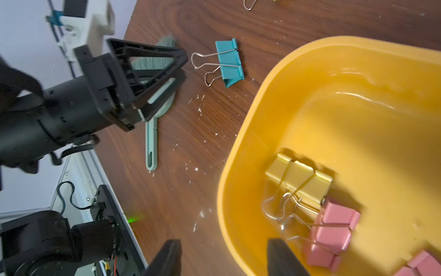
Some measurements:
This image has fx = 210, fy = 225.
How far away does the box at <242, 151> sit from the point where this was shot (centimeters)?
17.9cm
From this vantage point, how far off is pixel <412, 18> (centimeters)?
16.8cm
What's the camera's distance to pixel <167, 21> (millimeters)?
364mm
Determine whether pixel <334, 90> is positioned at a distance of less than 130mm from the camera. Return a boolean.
False
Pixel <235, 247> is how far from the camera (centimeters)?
16.4cm
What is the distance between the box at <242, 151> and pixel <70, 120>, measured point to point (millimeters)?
175mm
